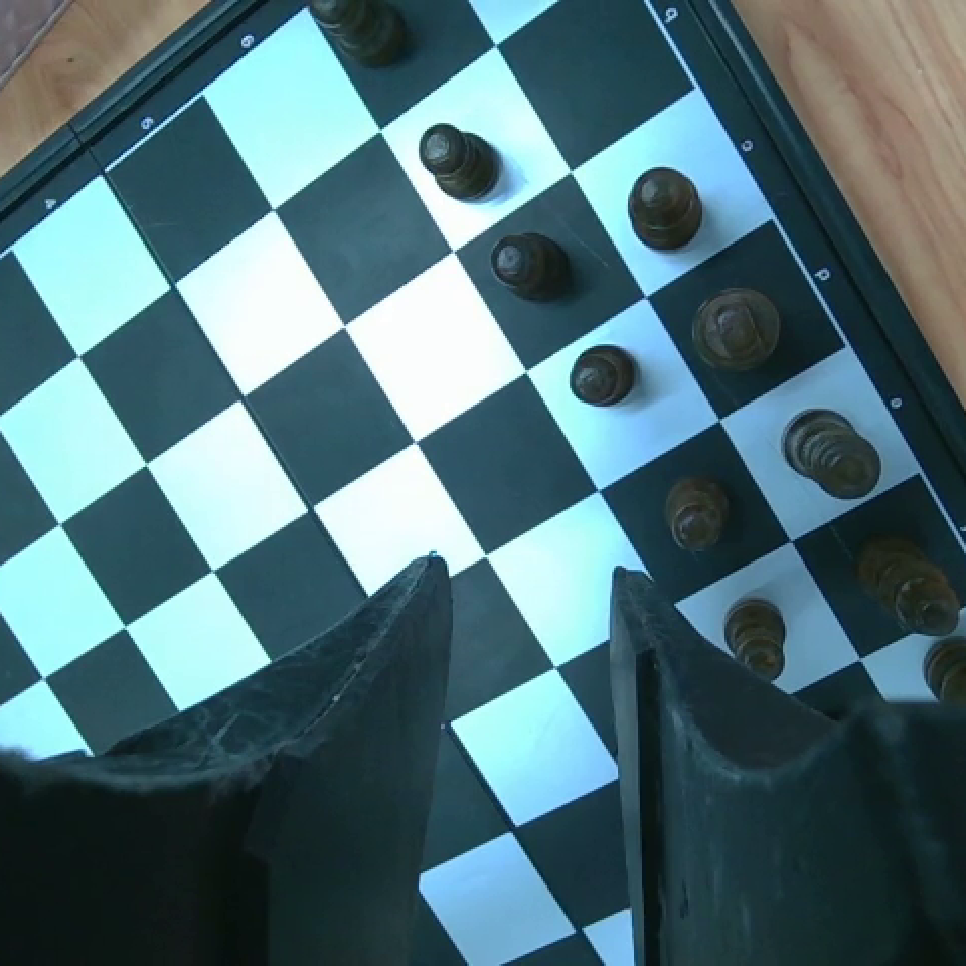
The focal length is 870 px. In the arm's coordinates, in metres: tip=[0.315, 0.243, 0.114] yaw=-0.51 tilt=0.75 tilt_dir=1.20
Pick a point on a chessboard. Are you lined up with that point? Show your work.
Chessboard: at (423, 286)
Where the gripper would land, going straight down: (580, 505)
Gap right in the image ≈ -0.041 m
Gap up in the image ≈ 0.056 m
Image right, in the arm's axes = (cos(yaw), sin(yaw)) = (cos(-0.51), sin(-0.51)) = (0.873, -0.488)
Image up, in the arm's axes = (-sin(yaw), cos(yaw)) = (0.488, 0.873)
Move = gap right × image right + gap up × image up = -0.041 × (0.873, -0.488) + 0.056 × (0.488, 0.873) = (-0.008, 0.069) m
Target = tip + move = (0.315, 0.243) + (-0.008, 0.069) = (0.307, 0.312) m
Distance to move = √((-0.008)² + 0.069²) = 0.069 m
Lined up (within 0.02 m)? 0.069 ≥ 0.02, so no
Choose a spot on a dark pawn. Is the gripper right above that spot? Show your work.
Dark pawn: at (667, 212)
Where the gripper would land, going straight down: (580, 505)
Gap right in the image ≈ 0.023 m
Gap up in the image ≈ 0.068 m
Image right, in the arm's axes = (cos(yaw), sin(yaw)) = (cos(-0.51), sin(-0.51)) = (0.873, -0.488)
Image up, in the arm's axes = (-sin(yaw), cos(yaw)) = (0.488, 0.873)
Move = gap right × image right + gap up × image up = 0.023 × (0.873, -0.488) + 0.068 × (0.488, 0.873) = (0.053, 0.048) m
Target = tip + move = (0.315, 0.243) + (0.053, 0.048) = (0.368, 0.291) m
Distance to move = √(0.053² + 0.048²) = 0.072 m
Lined up (within 0.02 m)? 0.072 ≥ 0.02, so no
